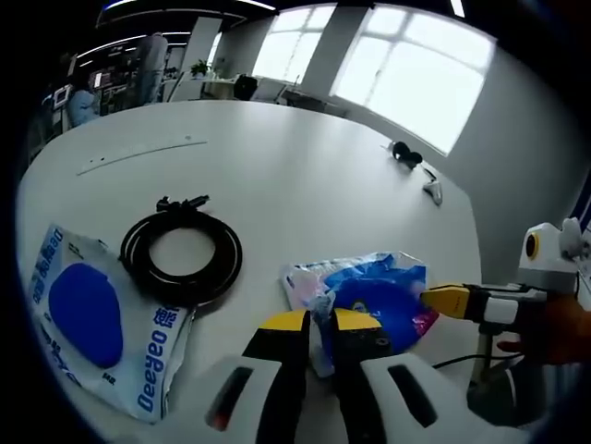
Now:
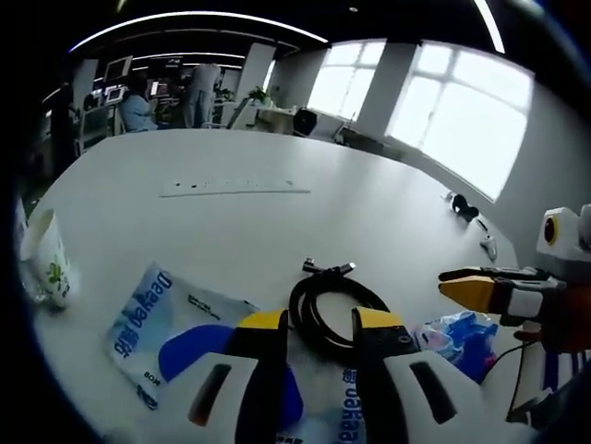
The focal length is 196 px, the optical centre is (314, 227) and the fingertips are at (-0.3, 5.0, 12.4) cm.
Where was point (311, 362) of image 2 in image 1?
[135, 296]
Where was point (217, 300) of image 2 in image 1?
[84, 242]
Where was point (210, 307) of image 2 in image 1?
[79, 250]
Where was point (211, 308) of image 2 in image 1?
[79, 250]
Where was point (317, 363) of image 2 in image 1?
[139, 297]
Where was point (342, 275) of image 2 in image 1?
[193, 208]
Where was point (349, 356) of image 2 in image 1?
[170, 292]
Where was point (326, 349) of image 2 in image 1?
[148, 282]
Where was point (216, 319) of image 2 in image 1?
[81, 259]
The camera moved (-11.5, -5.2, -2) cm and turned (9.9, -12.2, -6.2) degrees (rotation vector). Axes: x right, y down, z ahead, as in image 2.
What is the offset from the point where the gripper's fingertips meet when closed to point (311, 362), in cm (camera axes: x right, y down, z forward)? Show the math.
In image 1: (135, 296)
Lens distortion: too large to triangulate
Estimated depth ≈ 13.0 cm
Right of the camera ≈ -0.2 cm
Down from the camera ≈ 10.7 cm
From the fingertips = (right, down, depth) - fingertips = (-0.2, 10.7, 13.0) - (-0.3, 5.0, 12.4) = (0.1, 5.7, 0.6) cm
Between the fingers? no
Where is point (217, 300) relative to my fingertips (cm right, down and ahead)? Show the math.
In image 1: (84, 242)
Lens distortion: too large to triangulate
Estimated depth ≈ 14.3 cm
Right of the camera ≈ -8.2 cm
Down from the camera ≈ 6.1 cm
From the fingertips = (right, down, depth) - fingertips = (-8.2, 6.1, 14.3) - (-0.3, 5.0, 12.4) = (-7.9, 1.1, 1.9) cm
Between the fingers? no
